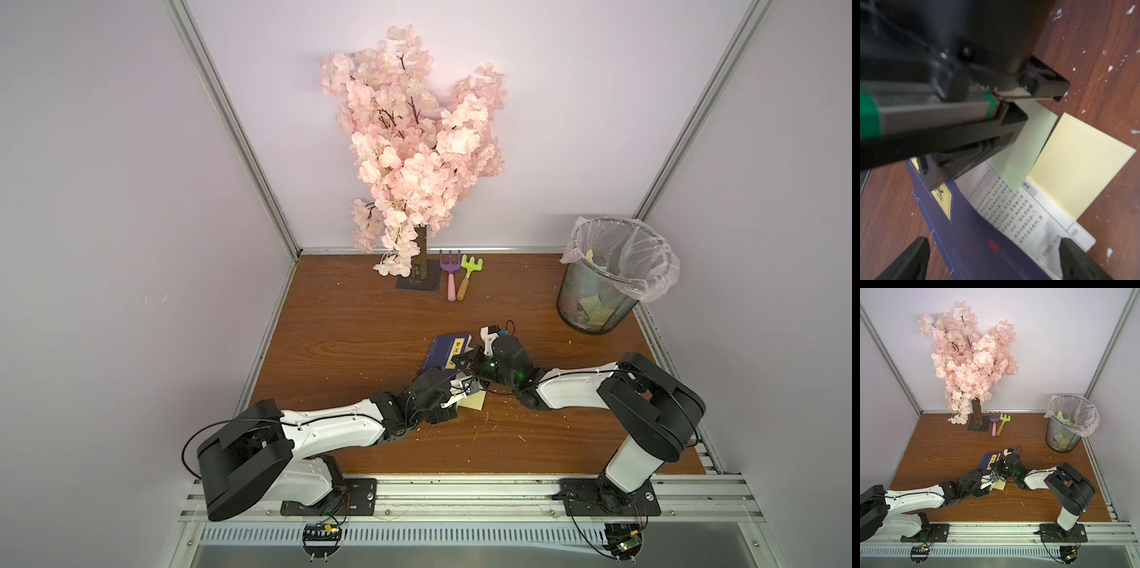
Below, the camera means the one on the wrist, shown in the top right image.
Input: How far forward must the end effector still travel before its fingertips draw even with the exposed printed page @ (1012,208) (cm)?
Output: 4.8 centimeters forward.
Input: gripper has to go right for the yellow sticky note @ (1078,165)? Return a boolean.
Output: True
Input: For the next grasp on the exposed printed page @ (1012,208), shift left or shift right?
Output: I'd say right.
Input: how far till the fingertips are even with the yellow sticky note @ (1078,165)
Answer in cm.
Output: Approximately 4.7 centimeters.
